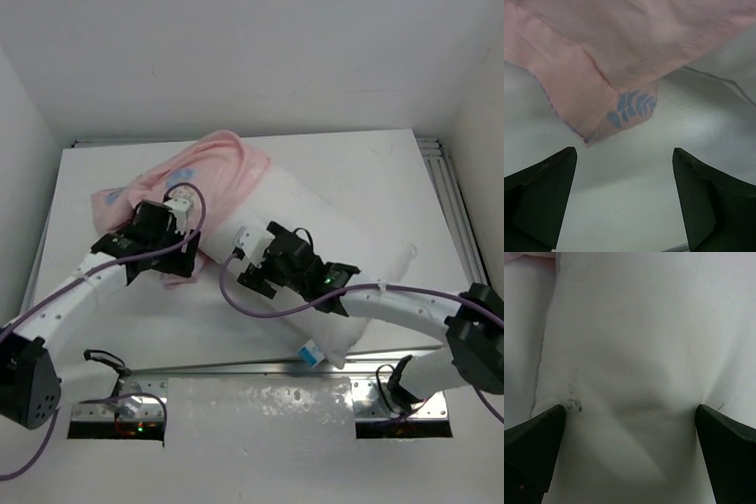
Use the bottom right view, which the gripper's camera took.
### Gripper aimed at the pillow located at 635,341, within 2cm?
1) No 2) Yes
1)

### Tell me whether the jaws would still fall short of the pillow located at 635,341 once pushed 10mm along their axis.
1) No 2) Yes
2)

